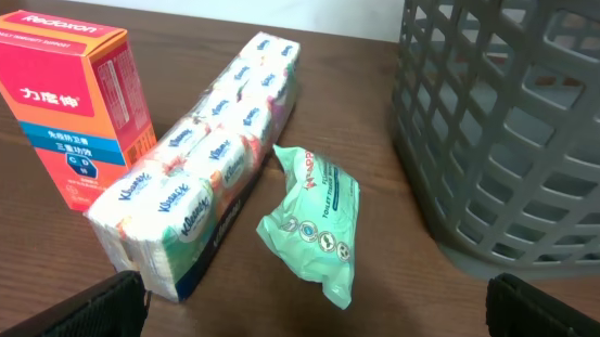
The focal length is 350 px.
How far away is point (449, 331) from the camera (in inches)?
9.18

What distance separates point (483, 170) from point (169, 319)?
0.217m

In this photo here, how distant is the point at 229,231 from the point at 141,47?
13.82 inches

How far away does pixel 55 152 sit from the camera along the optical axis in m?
0.247

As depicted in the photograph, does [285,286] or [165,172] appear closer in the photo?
[165,172]

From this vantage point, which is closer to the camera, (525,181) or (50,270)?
(525,181)

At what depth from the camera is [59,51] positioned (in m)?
0.188

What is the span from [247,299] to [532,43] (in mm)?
219

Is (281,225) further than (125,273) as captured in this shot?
Yes

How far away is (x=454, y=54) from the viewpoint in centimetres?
22.7

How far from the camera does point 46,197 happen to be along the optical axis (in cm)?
29.6

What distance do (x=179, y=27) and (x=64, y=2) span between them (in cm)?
21.2

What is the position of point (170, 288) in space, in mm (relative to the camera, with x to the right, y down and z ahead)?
(-80, 75, 222)

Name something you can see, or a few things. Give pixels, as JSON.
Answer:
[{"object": "basket", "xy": [531, 113]}]

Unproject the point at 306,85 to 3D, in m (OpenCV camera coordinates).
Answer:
(0.009, -0.108, 0.456)

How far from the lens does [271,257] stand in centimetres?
26.7

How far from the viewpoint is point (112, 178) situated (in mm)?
254

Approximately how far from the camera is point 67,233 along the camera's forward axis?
273 millimetres
